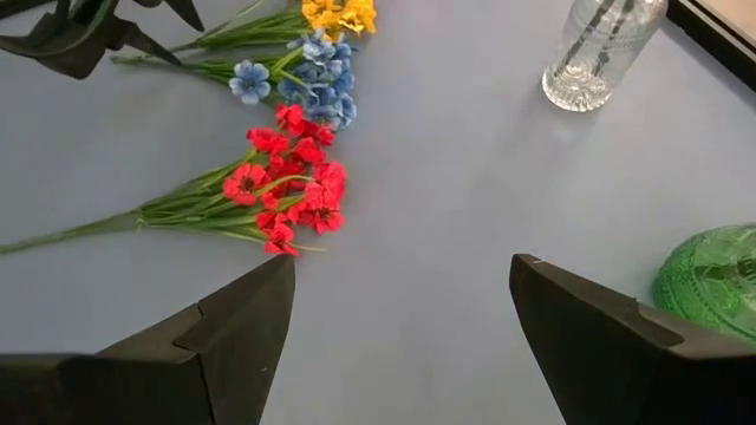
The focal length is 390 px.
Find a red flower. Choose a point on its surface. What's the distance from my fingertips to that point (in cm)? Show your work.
Where the fingertips would meet: pixel (414, 275), depth ~ 10.9 cm
Red flower: pixel (248, 177), depth ~ 30.9 cm
Ahead = object depth - fingertip depth = 30.9 - 10.9 = 20.0 cm
Right of the fingertips ~ -11.4 cm
Down from the fingertips ~ -4.4 cm
Straight-line distance = sqrt(ahead**2 + right**2 + down**2) = sqrt(20.0**2 + (-11.4)**2 + (-4.4)**2) = 23.4 cm
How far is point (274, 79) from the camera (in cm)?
38.1
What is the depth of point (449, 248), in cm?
31.5
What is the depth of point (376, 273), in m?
0.31
